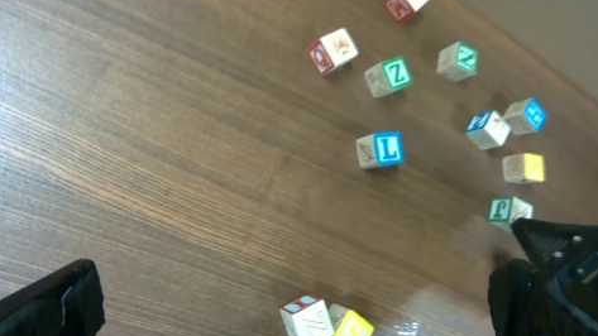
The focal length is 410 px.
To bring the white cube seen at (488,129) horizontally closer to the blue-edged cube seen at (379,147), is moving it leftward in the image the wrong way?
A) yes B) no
B
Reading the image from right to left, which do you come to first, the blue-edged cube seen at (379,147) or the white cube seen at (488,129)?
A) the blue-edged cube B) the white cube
B
